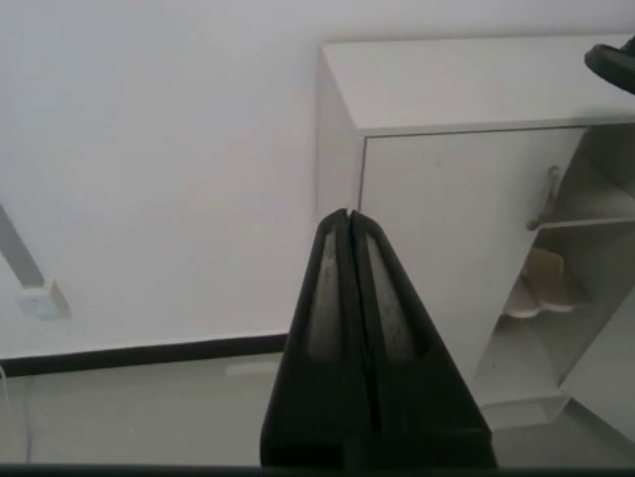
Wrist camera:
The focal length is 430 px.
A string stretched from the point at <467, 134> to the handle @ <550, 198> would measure 15 cm.
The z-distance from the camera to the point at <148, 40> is 60 cm.
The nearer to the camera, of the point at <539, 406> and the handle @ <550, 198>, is the handle @ <550, 198>.
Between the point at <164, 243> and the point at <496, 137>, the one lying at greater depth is the point at <164, 243>.
